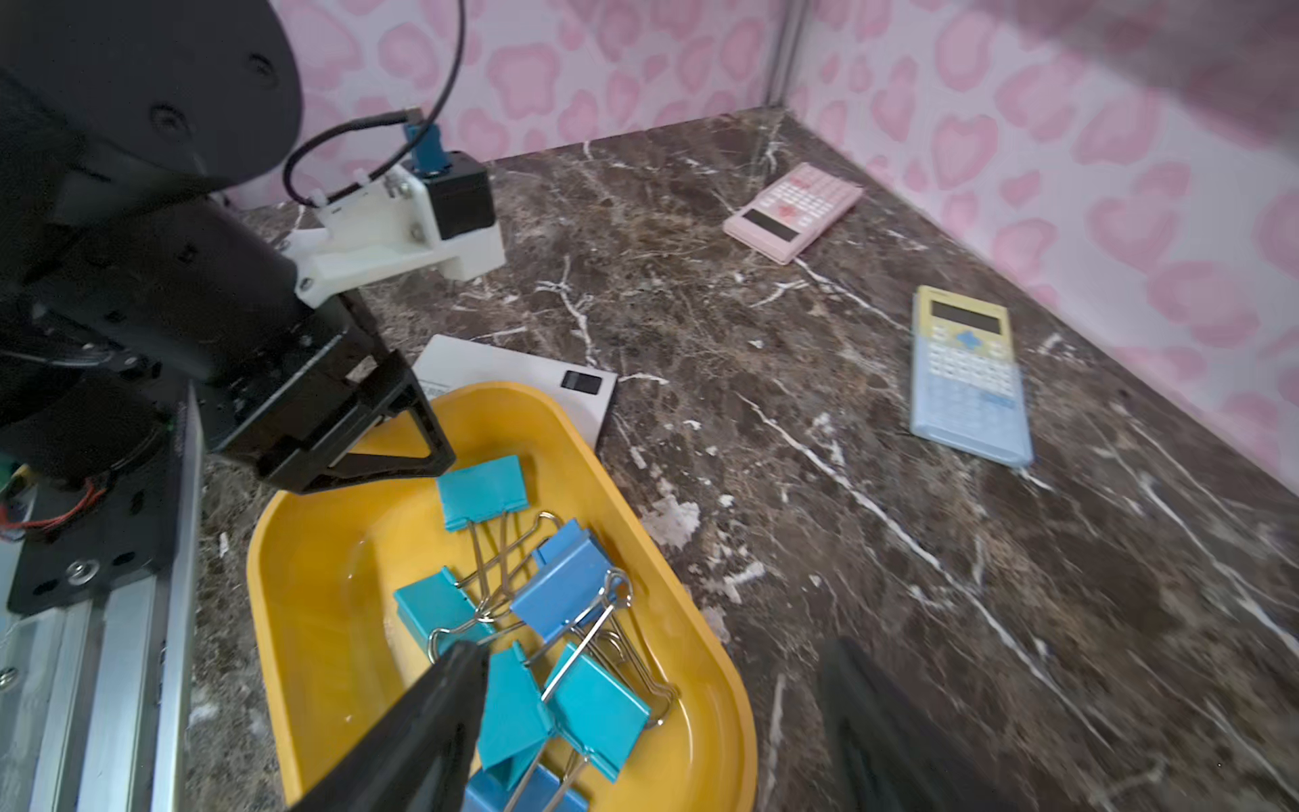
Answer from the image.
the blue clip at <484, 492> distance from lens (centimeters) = 28.6
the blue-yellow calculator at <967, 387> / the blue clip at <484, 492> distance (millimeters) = 370
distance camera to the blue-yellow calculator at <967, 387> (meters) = 0.361
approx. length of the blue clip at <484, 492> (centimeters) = 5.0
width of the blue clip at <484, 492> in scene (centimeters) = 3.3
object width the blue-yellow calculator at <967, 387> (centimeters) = 8.8
